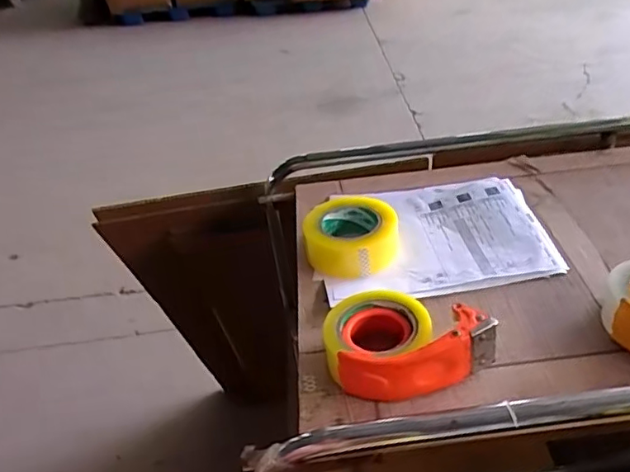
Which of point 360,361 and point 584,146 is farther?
point 584,146

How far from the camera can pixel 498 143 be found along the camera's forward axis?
0.928 metres

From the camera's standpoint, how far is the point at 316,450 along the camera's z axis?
48.3 cm

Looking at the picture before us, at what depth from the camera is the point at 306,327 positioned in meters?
0.644

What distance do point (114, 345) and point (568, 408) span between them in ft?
5.707

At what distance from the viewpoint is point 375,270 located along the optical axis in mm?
709

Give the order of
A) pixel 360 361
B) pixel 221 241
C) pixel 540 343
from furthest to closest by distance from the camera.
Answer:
pixel 221 241 > pixel 540 343 > pixel 360 361

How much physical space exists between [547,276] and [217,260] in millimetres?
651

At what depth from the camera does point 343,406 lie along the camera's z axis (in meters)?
0.559

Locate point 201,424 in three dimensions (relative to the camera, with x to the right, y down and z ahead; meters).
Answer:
(-0.319, 0.530, 1.592)

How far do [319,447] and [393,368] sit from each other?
9.7cm

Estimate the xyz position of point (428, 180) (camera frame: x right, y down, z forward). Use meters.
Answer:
(0.187, -0.092, 0.913)

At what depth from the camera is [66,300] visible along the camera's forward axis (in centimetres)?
213.2

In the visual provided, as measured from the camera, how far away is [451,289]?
2.214 feet

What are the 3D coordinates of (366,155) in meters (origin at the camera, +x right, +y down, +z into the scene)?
(0.085, -0.134, 0.924)

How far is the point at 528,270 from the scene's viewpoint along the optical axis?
67.4 cm

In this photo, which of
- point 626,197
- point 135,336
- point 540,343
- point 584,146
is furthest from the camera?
point 135,336

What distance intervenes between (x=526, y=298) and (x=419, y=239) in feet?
0.548

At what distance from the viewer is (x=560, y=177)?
34.07 inches

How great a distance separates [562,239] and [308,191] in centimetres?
39.9

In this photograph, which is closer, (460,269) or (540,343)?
(540,343)

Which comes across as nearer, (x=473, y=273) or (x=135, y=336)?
(x=473, y=273)

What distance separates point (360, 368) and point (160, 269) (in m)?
0.691
